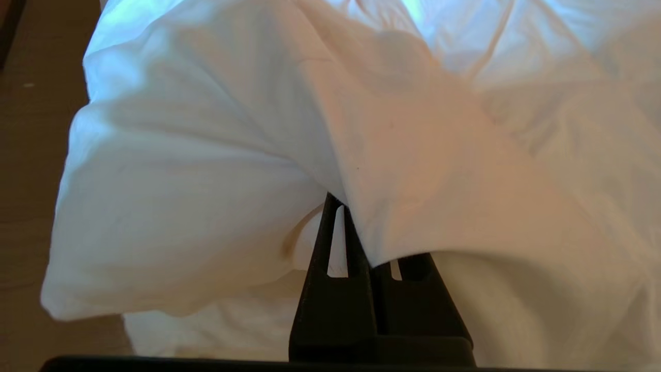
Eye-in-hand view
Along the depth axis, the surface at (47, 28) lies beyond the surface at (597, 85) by 89 centimeters.
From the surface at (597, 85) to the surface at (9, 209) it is 144 centimeters.
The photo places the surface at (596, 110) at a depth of 46 centimeters.
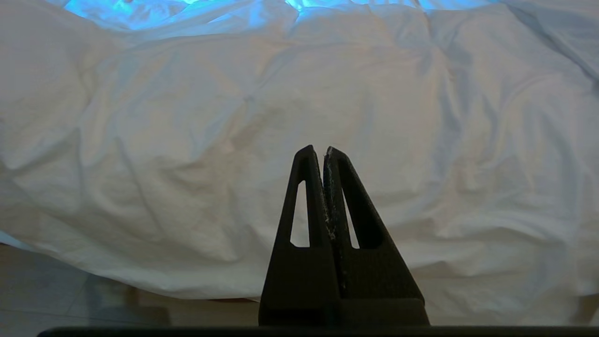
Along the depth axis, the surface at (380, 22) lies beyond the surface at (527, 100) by 22 centimeters.
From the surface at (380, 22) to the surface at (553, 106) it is 38 centimeters.
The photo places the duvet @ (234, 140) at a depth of 43 centimeters.
